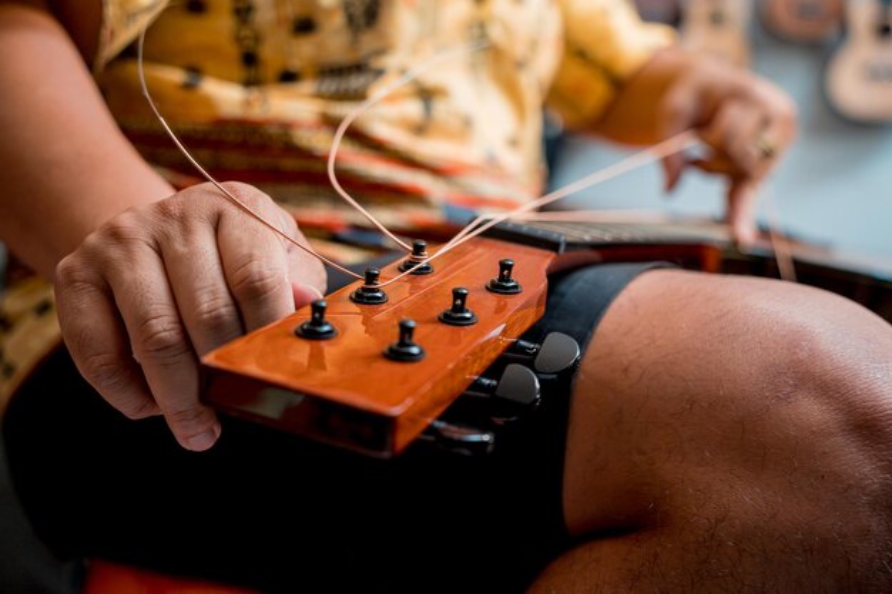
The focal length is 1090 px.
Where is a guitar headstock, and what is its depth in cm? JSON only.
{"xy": [362, 359], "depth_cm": 42.6}
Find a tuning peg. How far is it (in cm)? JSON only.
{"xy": [459, 439], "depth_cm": 42.1}
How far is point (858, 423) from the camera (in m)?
0.471
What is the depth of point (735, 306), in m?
0.511
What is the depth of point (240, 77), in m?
0.637
